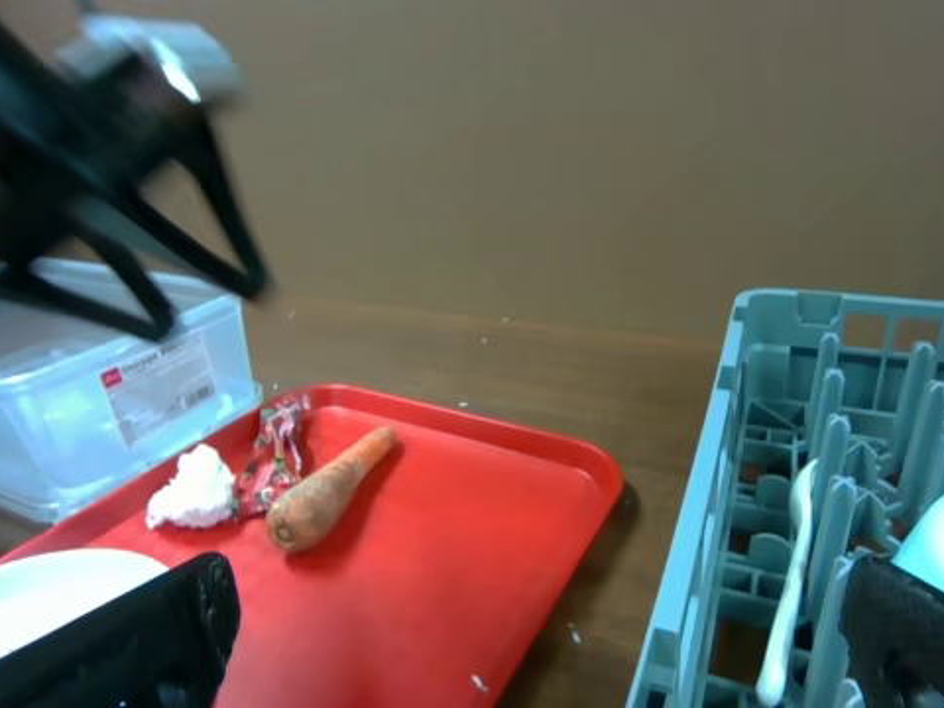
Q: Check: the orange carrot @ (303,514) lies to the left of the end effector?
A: yes
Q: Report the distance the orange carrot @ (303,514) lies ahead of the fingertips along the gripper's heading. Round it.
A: 9 inches
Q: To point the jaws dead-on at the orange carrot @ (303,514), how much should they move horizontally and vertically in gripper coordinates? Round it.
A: 5 inches left, then 6 inches down
